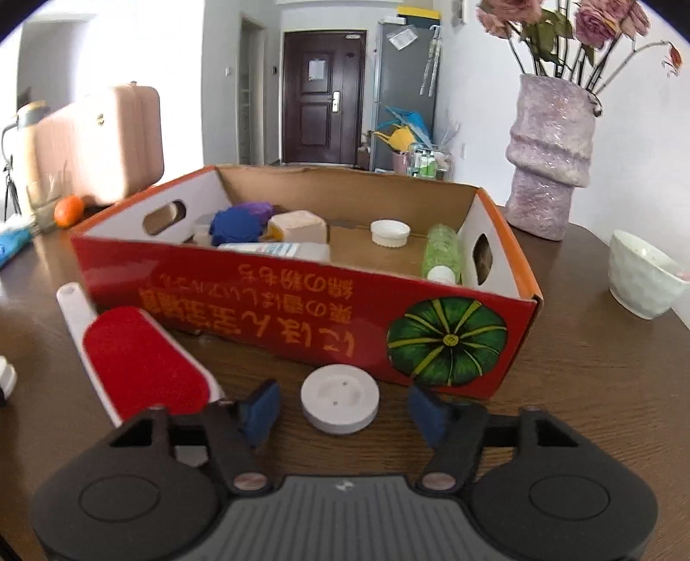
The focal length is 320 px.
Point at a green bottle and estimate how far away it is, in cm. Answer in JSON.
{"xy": [442, 266], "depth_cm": 23.3}
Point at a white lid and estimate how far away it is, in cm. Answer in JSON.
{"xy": [339, 396], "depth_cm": 15.4}
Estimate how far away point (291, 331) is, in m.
0.168
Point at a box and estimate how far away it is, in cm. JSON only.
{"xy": [367, 310], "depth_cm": 14.7}
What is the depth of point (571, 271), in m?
0.316
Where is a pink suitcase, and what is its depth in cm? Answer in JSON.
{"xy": [104, 145], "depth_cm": 38.0}
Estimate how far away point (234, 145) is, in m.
2.952
